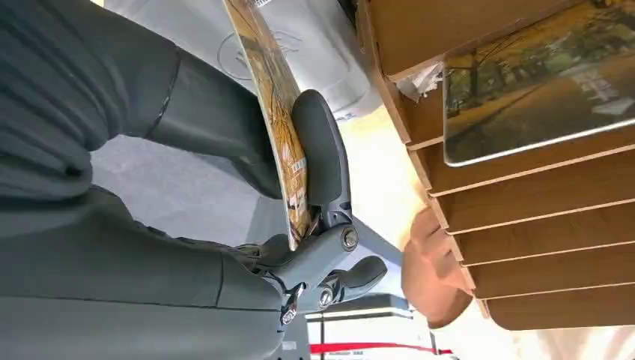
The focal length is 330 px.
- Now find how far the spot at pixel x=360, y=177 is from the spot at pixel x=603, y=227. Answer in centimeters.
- 18.3 cm
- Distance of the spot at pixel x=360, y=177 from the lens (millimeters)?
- 302 mm
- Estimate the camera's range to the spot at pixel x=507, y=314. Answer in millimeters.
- 191 mm
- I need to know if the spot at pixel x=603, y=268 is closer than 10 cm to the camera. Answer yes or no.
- no
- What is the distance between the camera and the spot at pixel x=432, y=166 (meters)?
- 0.145 m
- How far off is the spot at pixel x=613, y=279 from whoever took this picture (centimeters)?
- 15.4 cm
